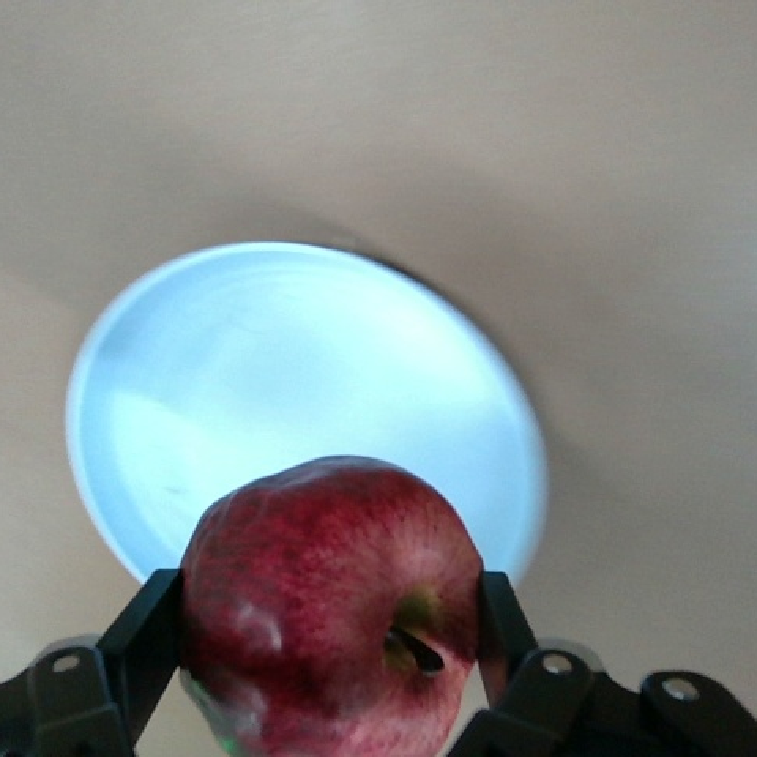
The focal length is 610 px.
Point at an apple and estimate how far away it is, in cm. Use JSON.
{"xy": [328, 574], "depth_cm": 12.9}
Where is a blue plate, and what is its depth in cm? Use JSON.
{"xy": [248, 361], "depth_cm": 26.2}
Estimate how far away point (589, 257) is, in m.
0.23
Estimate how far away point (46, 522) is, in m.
0.32
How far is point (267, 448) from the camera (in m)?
0.28
